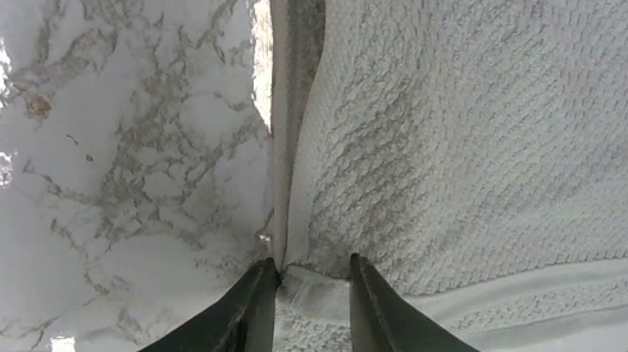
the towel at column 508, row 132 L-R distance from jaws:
Right 6.1 cm
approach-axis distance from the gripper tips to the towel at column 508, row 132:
3.5 cm
